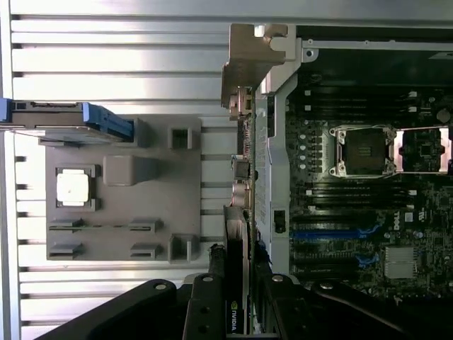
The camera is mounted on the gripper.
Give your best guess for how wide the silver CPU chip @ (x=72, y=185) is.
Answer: 1.7 in.
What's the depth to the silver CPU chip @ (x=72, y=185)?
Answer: 14.8 in.
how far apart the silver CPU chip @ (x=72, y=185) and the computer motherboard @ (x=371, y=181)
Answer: 16.4 in.
